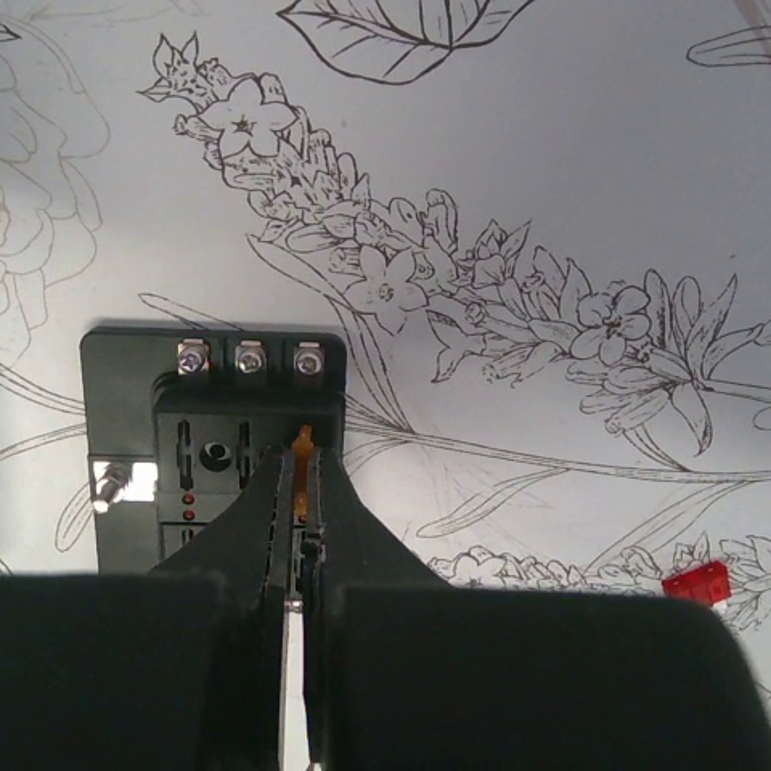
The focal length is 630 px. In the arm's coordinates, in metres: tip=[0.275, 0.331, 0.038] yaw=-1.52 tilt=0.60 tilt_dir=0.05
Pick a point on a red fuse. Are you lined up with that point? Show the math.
Red fuse: pixel (704, 585)
Where the gripper would land, going straight down: (287, 425)
Gap right in the picture ≈ 0.127 m
Gap up in the picture ≈ -0.051 m
Picture right, in the arm's axes = (cos(yaw), sin(yaw)) = (cos(-1.52), sin(-1.52)) = (0.051, -0.999)
Picture up, in the arm's axes = (-sin(yaw), cos(yaw)) = (0.999, 0.051)
Move = gap right * picture right + gap up * picture up = 0.127 * (0.051, -0.999) + (-0.051) * (0.999, 0.051) = (-0.044, -0.129) m
Target = tip + move = (0.275, 0.331) + (-0.044, -0.129) = (0.231, 0.202) m
Distance to move = sqrt((-0.044)^2 + (-0.129)^2) = 0.136 m
Lined up (within 0.02 m)? 0.136 >= 0.02, so no
